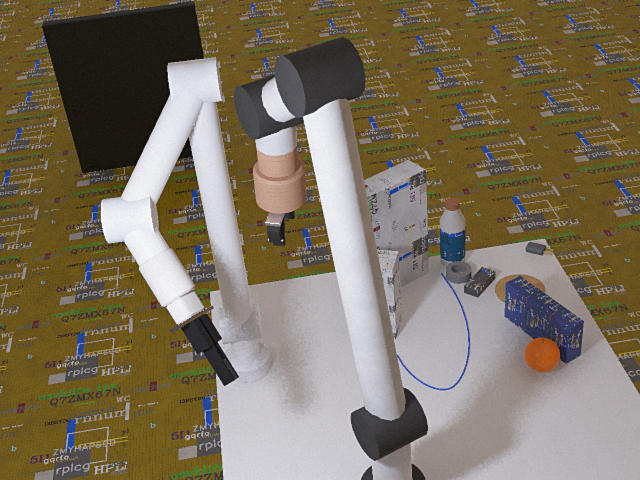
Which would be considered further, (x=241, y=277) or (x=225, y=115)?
(x=225, y=115)

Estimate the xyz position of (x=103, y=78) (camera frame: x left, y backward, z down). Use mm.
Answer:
(836, -3561, -624)

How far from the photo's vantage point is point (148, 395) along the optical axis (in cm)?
267.6

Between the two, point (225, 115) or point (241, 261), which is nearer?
point (241, 261)

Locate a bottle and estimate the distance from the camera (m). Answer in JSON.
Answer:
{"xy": [452, 233], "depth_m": 1.936}

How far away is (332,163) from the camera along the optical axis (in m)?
1.200

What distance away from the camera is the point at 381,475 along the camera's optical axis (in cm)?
143.6

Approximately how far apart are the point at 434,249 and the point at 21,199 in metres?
1.667

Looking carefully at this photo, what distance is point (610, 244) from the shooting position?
10.067 ft

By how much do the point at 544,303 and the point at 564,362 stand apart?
0.115 m

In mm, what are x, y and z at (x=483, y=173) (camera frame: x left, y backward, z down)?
(-621, -3503, -253)

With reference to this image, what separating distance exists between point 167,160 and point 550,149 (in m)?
2.502

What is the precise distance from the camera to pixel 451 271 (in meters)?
1.948

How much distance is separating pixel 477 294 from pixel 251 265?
4.519ft

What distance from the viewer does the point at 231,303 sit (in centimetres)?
166.0

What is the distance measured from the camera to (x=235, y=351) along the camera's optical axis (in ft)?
5.702

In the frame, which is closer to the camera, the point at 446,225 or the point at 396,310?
the point at 396,310

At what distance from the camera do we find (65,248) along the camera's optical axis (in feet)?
10.959

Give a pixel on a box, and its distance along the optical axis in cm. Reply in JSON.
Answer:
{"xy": [479, 282], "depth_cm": 190.6}
